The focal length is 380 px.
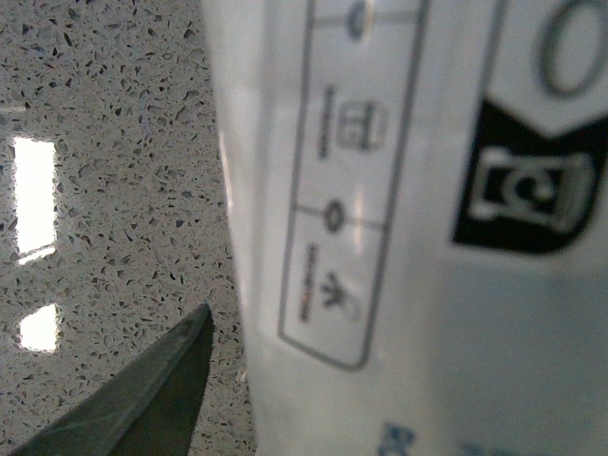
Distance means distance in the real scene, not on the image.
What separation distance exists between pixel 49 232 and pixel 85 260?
0.043 ft

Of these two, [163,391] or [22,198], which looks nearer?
[163,391]

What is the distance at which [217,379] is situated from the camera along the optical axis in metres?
0.129

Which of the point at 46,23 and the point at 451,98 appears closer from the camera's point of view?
the point at 451,98

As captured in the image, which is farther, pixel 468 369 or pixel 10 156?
pixel 10 156

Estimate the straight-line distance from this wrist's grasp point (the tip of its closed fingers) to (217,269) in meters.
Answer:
0.042

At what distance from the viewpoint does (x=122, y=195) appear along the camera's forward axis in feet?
0.369

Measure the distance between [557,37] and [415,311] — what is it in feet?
0.134

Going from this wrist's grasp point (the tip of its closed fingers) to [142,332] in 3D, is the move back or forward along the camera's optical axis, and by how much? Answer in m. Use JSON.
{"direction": "forward", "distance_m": 0.023}

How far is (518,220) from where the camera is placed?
5.0cm

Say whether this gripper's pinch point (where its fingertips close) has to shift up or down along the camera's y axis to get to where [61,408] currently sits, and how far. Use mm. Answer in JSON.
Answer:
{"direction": "down", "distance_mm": 38}

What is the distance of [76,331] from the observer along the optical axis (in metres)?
0.122

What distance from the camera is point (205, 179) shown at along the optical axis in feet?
0.372

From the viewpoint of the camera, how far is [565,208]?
48mm

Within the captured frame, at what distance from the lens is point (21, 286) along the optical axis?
117mm

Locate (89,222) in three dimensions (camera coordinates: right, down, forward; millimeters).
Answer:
(-65, -3, 114)

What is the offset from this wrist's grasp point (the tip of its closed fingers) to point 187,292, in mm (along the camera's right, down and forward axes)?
(-45, -3, 21)

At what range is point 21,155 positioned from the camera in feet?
0.355

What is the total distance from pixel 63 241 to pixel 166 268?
0.032 m

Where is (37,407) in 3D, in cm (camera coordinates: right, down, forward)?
(-9.1, 5.9, 12.7)

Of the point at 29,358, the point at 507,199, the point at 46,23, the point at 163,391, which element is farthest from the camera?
the point at 29,358

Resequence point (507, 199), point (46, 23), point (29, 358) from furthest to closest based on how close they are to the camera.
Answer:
point (29, 358) → point (46, 23) → point (507, 199)

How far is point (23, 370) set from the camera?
124 mm

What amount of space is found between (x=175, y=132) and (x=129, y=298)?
0.179 ft

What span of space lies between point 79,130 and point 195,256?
49mm

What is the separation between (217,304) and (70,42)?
8.6cm

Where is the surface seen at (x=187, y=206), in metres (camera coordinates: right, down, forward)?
(-0.035, -0.008, 0.115)
